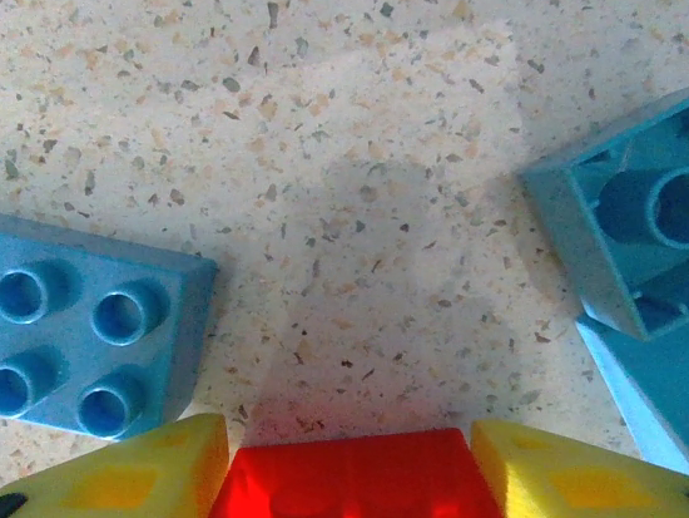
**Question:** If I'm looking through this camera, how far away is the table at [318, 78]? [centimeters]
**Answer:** 9.5 cm

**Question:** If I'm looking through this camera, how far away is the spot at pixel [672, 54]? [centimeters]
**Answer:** 9.4 cm

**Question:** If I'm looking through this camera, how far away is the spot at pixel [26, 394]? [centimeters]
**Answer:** 8.4 cm

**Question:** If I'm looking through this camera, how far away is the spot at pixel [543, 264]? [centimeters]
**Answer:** 9.9 cm

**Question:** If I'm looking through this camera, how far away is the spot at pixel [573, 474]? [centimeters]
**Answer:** 7.0 cm

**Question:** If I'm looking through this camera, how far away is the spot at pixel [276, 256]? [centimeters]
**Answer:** 9.9 cm

